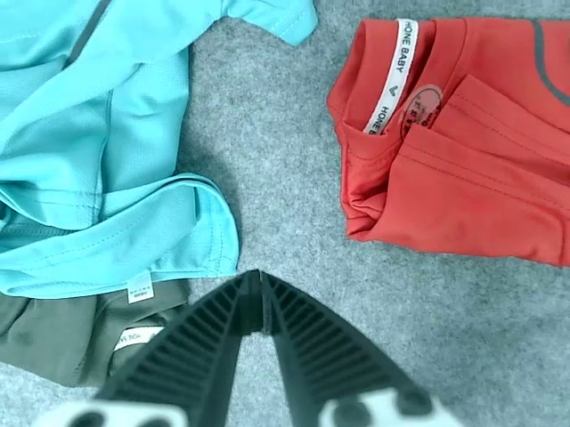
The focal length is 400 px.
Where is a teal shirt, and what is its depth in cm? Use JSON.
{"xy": [89, 133], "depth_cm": 21.9}
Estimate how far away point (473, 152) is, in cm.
23.3
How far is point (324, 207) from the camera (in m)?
0.251
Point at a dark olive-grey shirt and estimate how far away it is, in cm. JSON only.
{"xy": [54, 334], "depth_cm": 23.4}
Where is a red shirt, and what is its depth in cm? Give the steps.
Position in the image: (482, 178)
Edge pixels: (448, 19), (448, 253)
Apparent span = 253 - 19 = 234 px
Real span: about 13.0 cm
Depth = focal length * real span / apparent span = 400 * 13.0 / 234 = 22.2 cm
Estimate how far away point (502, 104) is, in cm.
22.9
